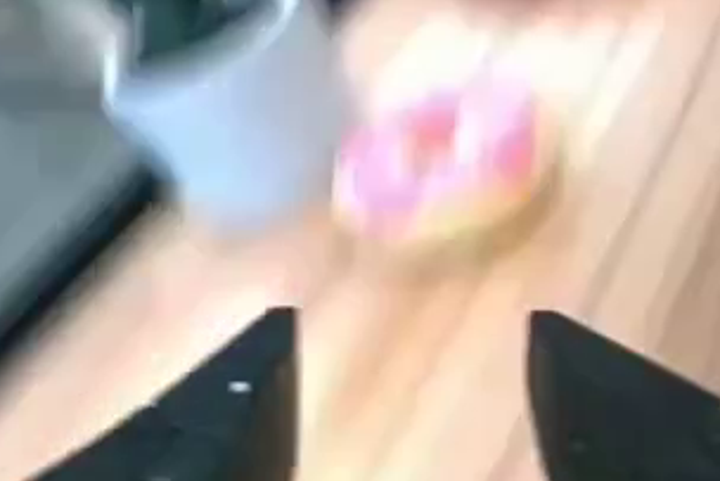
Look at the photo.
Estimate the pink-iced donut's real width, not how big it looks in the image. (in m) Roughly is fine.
0.08

